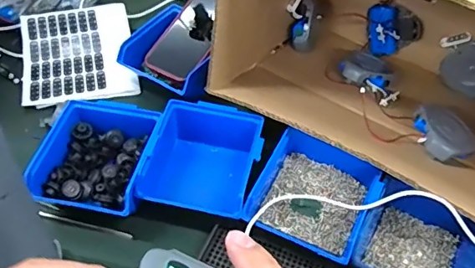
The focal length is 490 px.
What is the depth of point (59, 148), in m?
0.541
